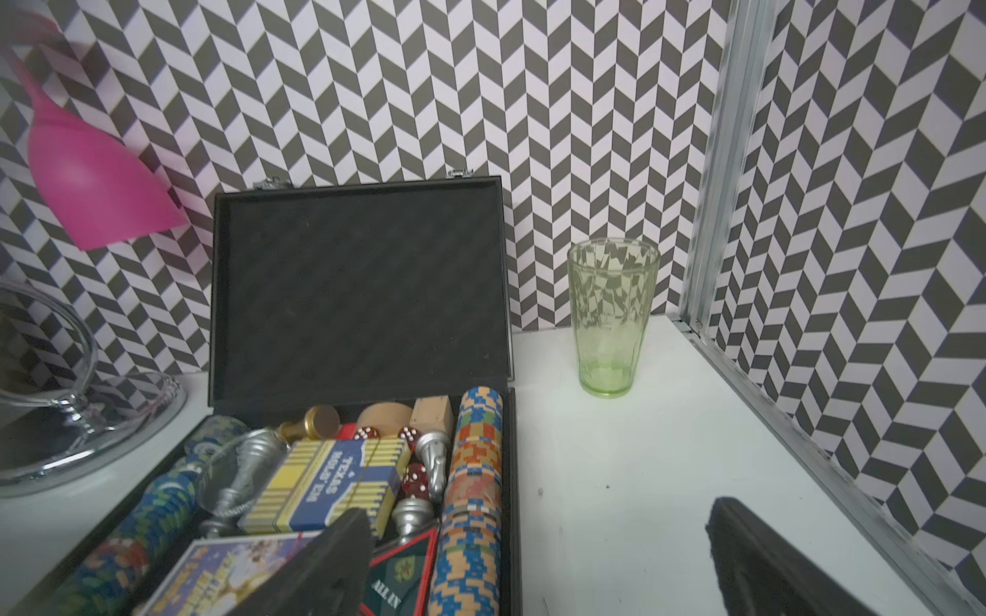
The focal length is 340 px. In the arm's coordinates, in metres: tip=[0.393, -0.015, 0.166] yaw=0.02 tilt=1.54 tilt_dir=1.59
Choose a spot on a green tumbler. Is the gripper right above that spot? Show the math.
Green tumbler: at (611, 320)
Going straight down, the gripper lands: below the image
Error right in the image ≈ 0.089 m
Error up in the image ≈ 0.217 m
Image right, in the arm's axes = (cos(yaw), sin(yaw)) = (cos(0.02), sin(0.02)) = (1.000, 0.020)
Image up, in the arm's axes = (-sin(yaw), cos(yaw)) = (-0.020, 1.000)
Move = error right · image right + error up · image up = 0.089 · (1.000, 0.020) + 0.217 · (-0.020, 1.000) = (0.085, 0.219) m
Goal = tip + move = (0.393, -0.015) + (0.085, 0.219) = (0.478, 0.204) m
Length of the move = √(0.085² + 0.219²) = 0.235 m
Lined up (within 0.02 m)? 0.235 ≥ 0.02, so no
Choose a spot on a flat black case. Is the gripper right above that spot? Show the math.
Flat black case: at (357, 288)
Going straight down, the gripper lands: below the image
Error right in the image ≈ -0.157 m
Error up in the image ≈ 0.261 m
Image right, in the arm's axes = (cos(yaw), sin(yaw)) = (cos(0.02), sin(0.02)) = (1.000, 0.020)
Image up, in the arm's axes = (-sin(yaw), cos(yaw)) = (-0.020, 1.000)
Move = error right · image right + error up · image up = -0.157 · (1.000, 0.020) + 0.261 · (-0.020, 1.000) = (-0.162, 0.258) m
Goal = tip + move = (0.393, -0.015) + (-0.162, 0.258) = (0.231, 0.243) m
Length of the move = √((-0.162)² + 0.258²) = 0.305 m
Lined up (within 0.02 m)? 0.305 ≥ 0.02, so no
